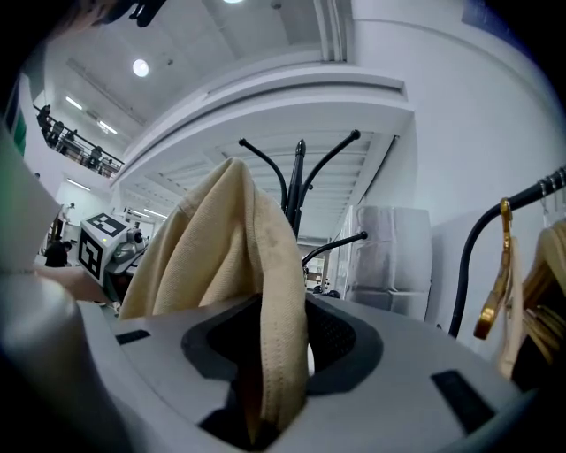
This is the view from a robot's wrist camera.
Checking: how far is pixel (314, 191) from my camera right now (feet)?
7
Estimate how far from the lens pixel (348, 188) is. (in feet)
6
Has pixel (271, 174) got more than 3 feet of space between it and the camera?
Yes.
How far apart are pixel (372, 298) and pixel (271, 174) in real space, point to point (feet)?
6
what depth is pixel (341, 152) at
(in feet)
4
